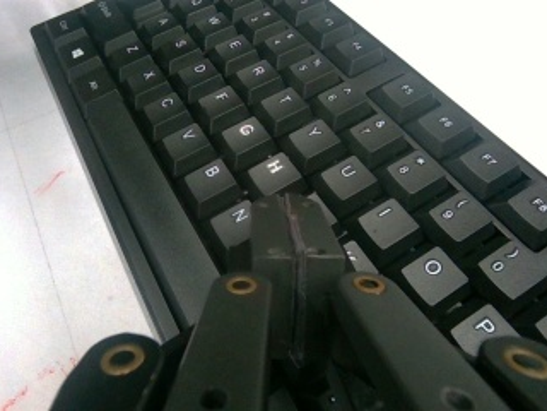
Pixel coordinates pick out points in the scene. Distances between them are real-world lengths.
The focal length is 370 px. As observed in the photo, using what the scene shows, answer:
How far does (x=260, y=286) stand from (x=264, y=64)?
105 millimetres

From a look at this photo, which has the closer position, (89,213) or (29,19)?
(89,213)

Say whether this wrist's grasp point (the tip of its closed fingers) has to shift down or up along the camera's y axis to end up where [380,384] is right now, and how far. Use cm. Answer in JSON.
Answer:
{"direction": "down", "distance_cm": 1.9}

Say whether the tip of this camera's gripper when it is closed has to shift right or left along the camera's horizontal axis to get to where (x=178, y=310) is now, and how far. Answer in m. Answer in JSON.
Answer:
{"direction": "left", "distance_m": 0.028}

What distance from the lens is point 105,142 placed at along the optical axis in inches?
5.21

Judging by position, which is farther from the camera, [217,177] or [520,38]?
[520,38]

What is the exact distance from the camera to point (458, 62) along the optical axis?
0.178 metres

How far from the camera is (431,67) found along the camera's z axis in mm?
176

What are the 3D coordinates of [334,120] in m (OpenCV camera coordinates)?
(0.021, -0.030, 0.133)

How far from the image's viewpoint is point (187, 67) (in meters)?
0.147

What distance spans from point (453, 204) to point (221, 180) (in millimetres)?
72

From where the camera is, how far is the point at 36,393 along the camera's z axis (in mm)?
107

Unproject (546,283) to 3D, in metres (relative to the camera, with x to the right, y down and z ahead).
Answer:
(0.073, 0.021, 0.105)

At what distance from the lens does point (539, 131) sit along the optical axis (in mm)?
159

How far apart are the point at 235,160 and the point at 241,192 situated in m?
0.012

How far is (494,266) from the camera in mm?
105

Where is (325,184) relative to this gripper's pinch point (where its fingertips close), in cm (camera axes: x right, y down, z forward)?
(1.5, -1.3, 0.7)

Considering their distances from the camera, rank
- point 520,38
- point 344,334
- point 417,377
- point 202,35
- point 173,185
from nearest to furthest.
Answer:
point 417,377 → point 344,334 → point 173,185 → point 202,35 → point 520,38

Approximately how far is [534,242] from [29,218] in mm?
170

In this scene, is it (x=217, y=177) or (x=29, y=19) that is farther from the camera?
(x=29, y=19)

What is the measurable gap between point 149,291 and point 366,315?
0.071 metres

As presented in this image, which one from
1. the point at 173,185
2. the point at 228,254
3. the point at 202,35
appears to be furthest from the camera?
the point at 202,35

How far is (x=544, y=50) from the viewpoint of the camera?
18.3 centimetres

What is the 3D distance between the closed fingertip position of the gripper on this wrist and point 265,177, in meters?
0.018

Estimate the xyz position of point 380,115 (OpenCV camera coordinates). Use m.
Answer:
(0.037, -0.031, 0.132)

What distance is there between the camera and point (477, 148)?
0.409 ft
